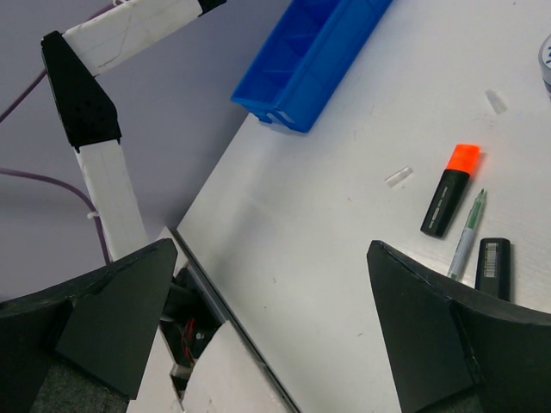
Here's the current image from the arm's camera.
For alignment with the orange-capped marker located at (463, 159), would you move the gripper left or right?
Right
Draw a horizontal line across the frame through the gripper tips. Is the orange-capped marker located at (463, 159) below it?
No
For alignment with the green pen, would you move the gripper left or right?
Right
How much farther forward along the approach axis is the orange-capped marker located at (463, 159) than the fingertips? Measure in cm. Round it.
About 18 centimeters
